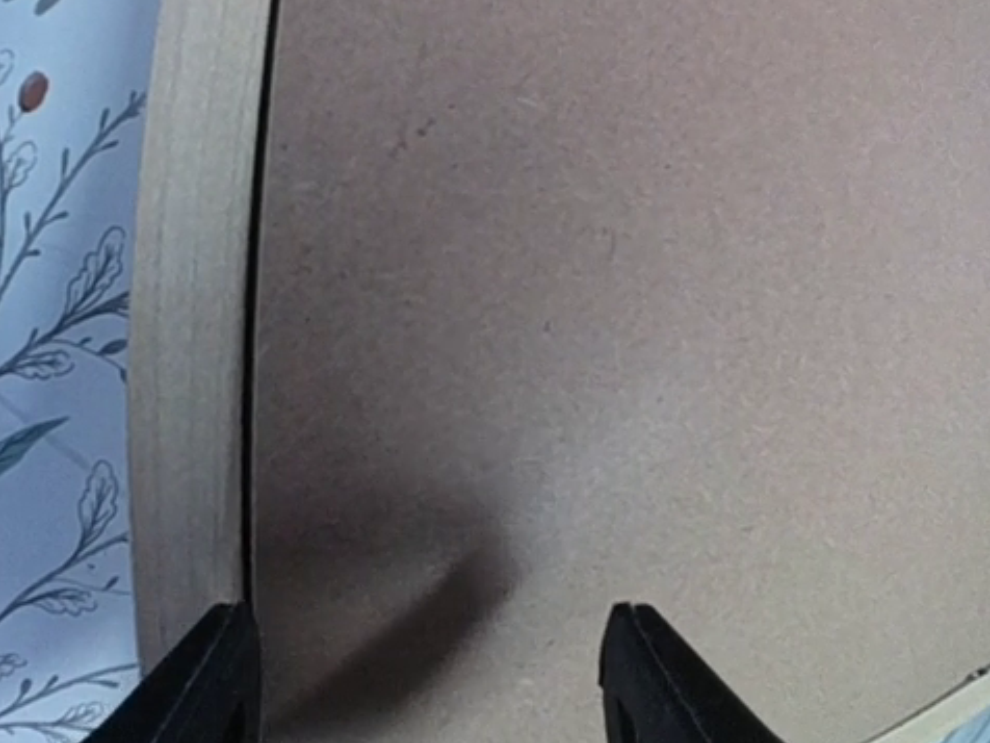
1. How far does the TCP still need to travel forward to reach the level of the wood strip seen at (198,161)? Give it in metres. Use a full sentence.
The approach depth from the fingertips to the wood strip seen at (198,161) is about 0.036 metres.
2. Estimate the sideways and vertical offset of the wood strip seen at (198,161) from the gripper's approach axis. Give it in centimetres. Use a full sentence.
The sideways and vertical offset from the gripper's axis to the wood strip seen at (198,161) is 3.5 centimetres to the left and 6.0 centimetres up.
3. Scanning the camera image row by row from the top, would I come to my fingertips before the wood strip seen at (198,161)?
No.
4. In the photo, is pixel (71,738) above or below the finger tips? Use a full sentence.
Pixel (71,738) appears below the finger tips in the photo.
